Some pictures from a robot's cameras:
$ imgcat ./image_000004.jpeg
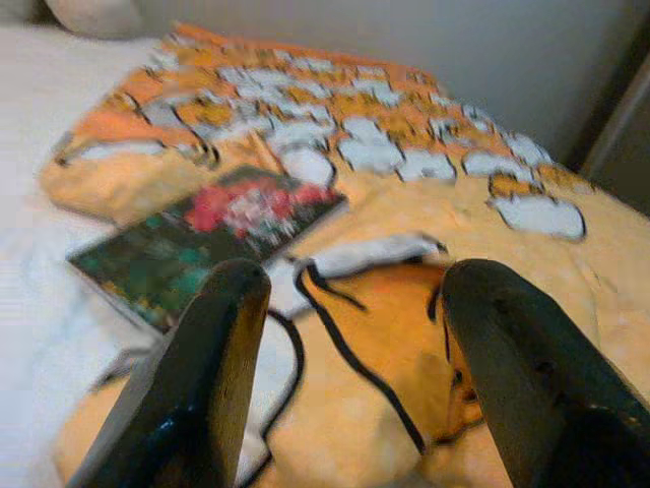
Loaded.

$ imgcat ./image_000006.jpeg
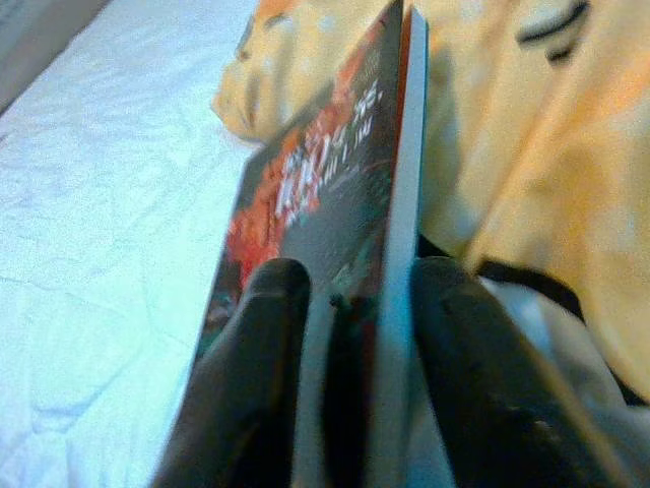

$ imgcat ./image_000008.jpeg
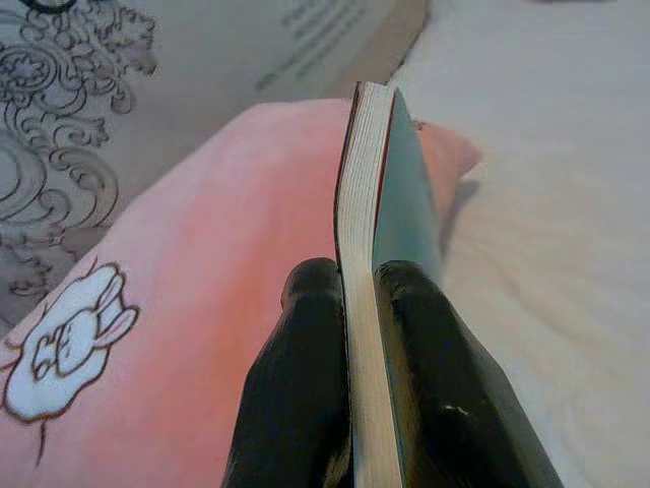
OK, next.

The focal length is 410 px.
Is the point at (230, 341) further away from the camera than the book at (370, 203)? Yes
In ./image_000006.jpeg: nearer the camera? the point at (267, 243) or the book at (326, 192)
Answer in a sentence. The book at (326, 192) is closer to the camera.
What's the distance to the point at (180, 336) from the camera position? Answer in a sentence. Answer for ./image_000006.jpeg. Its depth is about 21.4 cm.
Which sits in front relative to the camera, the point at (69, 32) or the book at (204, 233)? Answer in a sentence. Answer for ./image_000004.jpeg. The closer one is the book at (204, 233).
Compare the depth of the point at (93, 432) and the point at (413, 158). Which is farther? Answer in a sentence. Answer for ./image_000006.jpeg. That would be the point at (93, 432).
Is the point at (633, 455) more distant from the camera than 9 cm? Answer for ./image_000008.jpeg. Yes
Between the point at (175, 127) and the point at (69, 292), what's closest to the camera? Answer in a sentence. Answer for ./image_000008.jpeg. The point at (69, 292) is in front.
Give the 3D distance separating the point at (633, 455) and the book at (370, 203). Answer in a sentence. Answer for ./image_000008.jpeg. I'd say 20.7 cm.
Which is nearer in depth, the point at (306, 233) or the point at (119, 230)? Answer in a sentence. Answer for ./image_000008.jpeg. The nearer one is the point at (306, 233).
